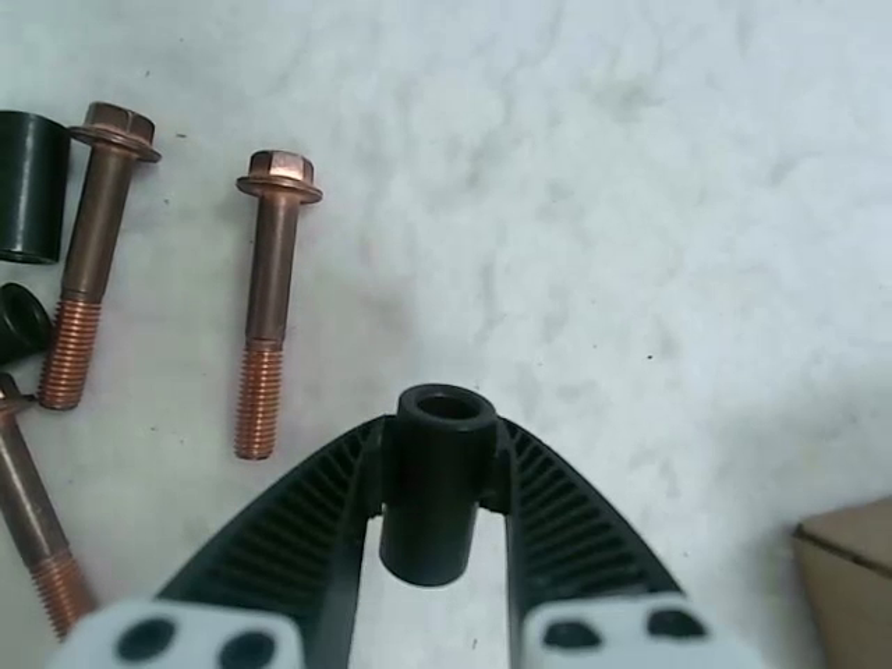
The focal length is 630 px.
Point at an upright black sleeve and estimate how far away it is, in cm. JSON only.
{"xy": [436, 481], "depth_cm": 11.7}
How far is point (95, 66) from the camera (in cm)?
16.0
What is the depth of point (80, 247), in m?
0.148
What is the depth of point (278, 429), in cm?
15.6
